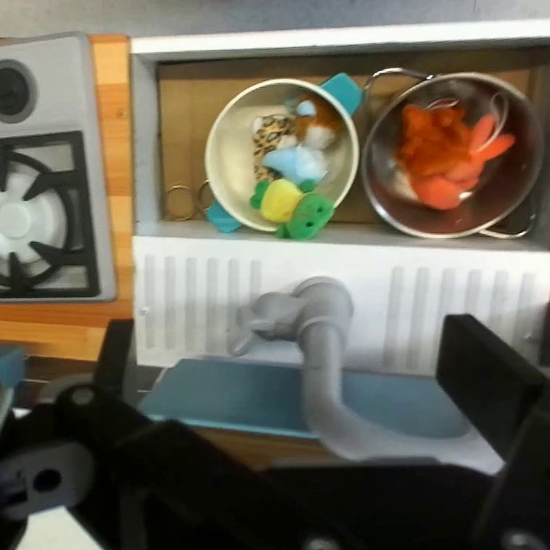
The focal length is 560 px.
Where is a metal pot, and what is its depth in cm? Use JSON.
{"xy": [509, 176], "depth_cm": 44.9}
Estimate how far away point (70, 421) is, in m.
0.108
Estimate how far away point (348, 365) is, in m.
0.467
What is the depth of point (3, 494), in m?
0.100
